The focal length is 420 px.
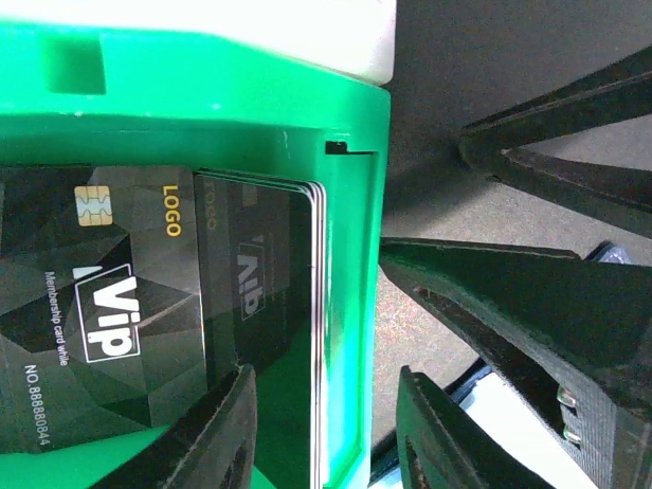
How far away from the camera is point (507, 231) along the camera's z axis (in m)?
0.156

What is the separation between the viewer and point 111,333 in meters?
0.123

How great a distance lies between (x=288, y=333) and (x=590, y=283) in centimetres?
6.1

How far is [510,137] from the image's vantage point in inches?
4.85

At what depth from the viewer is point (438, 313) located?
117 millimetres

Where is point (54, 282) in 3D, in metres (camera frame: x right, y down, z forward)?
(-0.076, 0.010, 0.115)

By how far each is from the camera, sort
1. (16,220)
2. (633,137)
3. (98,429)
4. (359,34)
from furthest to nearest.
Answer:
(633,137)
(98,429)
(16,220)
(359,34)

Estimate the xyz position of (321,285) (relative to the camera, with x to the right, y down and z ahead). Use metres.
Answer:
(-0.001, 0.008, 0.087)

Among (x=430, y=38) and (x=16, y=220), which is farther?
(x=430, y=38)

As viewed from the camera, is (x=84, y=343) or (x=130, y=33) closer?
(x=130, y=33)

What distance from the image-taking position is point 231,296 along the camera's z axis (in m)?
0.115

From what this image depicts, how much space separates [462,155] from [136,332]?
0.395ft

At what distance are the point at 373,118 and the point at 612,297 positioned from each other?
5.9 cm

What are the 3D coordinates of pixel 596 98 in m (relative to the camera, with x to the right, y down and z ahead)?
(0.065, -0.035, 0.100)

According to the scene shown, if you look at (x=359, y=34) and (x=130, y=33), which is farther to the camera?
(x=359, y=34)

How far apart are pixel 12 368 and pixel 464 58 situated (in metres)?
0.166

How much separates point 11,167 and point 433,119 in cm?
12.4

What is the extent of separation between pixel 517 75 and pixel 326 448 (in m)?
0.131

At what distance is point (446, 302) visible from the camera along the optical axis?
115mm

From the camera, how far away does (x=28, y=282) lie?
0.369 feet

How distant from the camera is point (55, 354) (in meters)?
0.119

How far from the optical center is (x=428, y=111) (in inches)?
5.42

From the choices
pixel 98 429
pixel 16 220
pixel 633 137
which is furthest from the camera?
pixel 633 137
